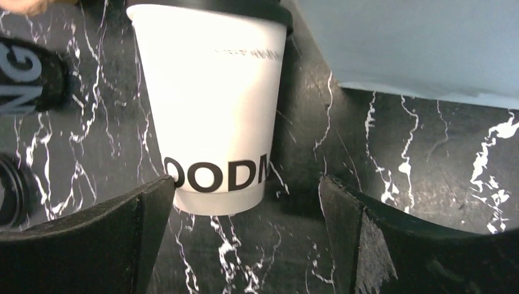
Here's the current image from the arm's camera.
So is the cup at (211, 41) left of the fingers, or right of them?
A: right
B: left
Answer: B
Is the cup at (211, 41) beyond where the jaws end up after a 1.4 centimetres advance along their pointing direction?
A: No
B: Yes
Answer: B
